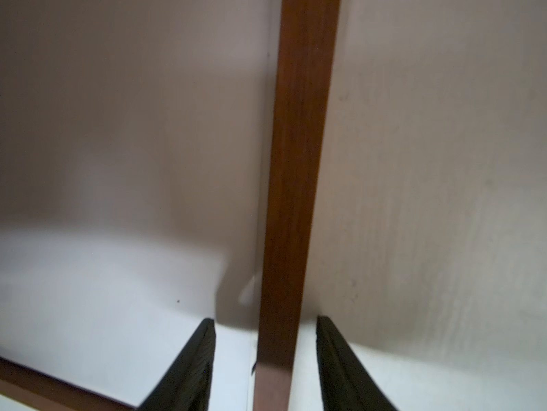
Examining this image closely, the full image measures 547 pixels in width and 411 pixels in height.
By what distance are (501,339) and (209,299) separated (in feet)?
0.360

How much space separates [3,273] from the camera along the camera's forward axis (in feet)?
0.402

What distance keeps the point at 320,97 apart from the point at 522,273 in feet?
0.273

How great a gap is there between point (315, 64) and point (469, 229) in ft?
0.226

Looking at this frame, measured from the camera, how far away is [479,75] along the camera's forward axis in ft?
0.213

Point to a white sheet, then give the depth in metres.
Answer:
(89, 302), 0.115 metres

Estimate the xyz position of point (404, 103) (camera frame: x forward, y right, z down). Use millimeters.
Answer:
(70, 39, -29)

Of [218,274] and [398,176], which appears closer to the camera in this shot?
[398,176]

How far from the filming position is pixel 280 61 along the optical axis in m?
0.067

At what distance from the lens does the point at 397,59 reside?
0.219 ft

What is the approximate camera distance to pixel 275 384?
0.330ft

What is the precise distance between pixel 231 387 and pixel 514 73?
0.151 m

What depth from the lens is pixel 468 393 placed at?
0.091m

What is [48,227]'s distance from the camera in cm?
10.7

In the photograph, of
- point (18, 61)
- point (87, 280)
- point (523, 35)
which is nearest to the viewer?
point (523, 35)

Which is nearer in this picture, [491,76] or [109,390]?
[491,76]

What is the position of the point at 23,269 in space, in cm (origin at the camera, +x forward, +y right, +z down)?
(11.8, -13.4, 3.2)

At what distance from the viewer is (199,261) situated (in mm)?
97
